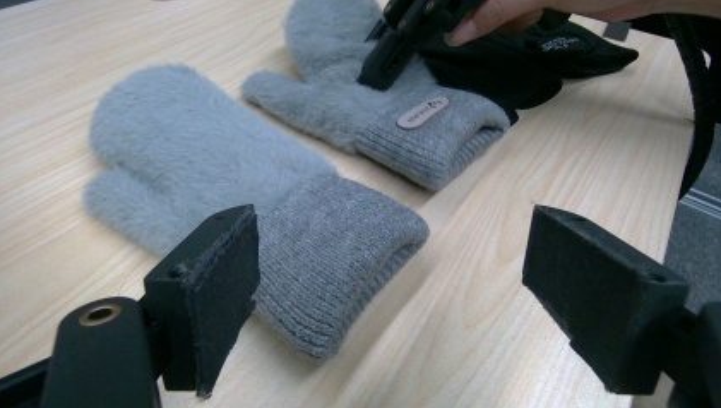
pixel (57, 48) depth from viewpoint ... 32.4 cm
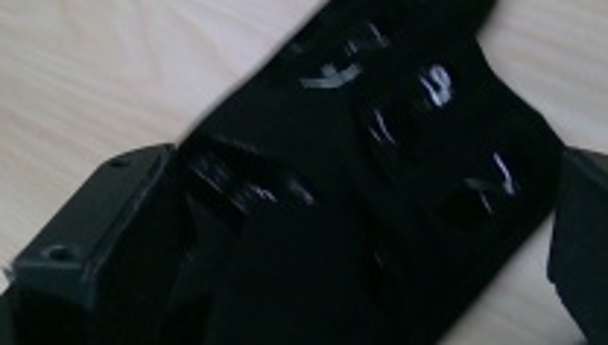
pixel (293, 83) depth from viewpoint ... 19.4 cm
